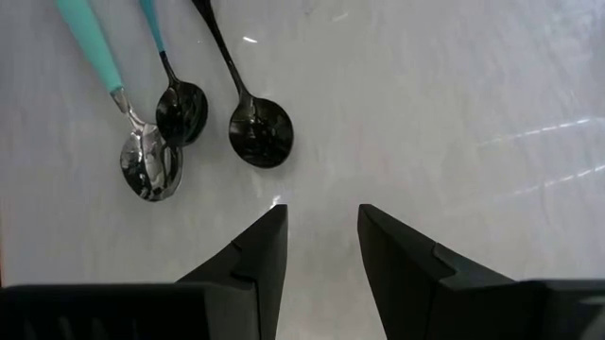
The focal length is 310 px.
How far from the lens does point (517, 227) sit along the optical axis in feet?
0.571

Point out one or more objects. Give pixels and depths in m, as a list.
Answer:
- black spoon [181,109]: 0.182 m
- silver bowl [145,164]: 0.174 m
- all-black spoon [257,127]: 0.175 m

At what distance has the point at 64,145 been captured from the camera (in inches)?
7.78

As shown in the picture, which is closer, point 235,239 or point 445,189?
point 235,239

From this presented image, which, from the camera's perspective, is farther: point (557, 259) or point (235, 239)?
point (557, 259)

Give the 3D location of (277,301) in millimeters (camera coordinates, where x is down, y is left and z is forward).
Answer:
(37, 7, 85)

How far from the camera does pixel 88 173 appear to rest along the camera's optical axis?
19.3 centimetres

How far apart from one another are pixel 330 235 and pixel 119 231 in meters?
0.126

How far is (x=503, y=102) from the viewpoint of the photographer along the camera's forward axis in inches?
7.49

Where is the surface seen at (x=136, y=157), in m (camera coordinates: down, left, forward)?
(-0.007, 0.095, 0.176)

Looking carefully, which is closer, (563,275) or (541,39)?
(563,275)

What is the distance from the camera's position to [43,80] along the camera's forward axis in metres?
0.209

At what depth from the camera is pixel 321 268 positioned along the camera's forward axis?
0.572ft

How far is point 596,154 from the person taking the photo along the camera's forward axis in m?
0.181

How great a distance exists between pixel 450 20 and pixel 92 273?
0.277m

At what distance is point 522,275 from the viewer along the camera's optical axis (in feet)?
0.553

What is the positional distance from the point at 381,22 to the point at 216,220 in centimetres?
16.9

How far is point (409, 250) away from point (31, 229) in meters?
0.223
